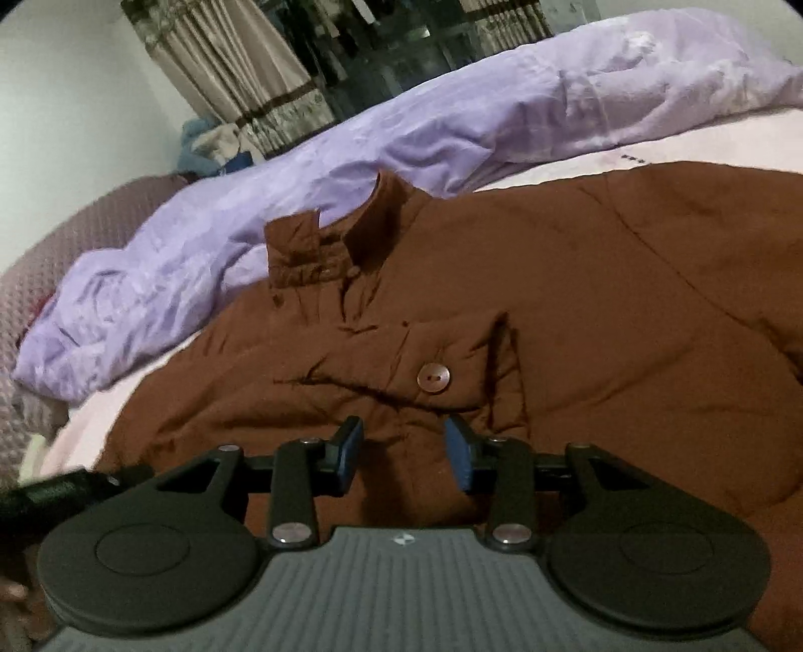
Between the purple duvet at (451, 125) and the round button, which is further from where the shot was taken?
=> the purple duvet
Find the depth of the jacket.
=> around 15.2 cm
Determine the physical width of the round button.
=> around 1.6 cm
